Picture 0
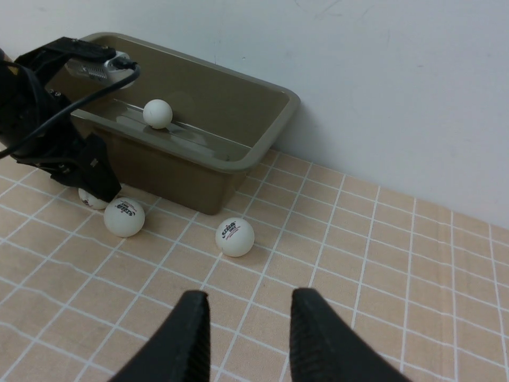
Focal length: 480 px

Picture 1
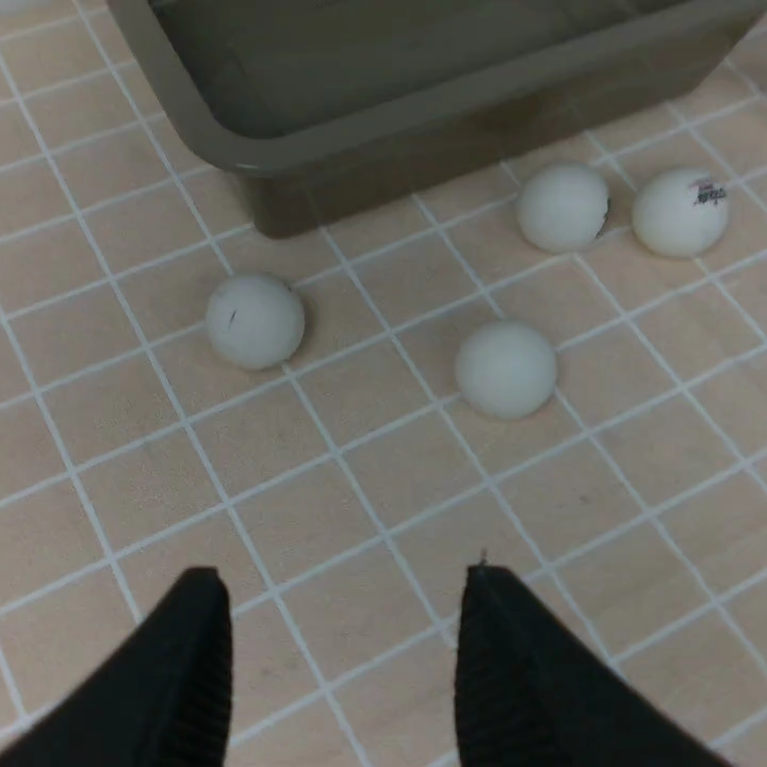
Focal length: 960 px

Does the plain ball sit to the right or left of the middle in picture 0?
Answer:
Left
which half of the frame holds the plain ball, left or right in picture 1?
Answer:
Right
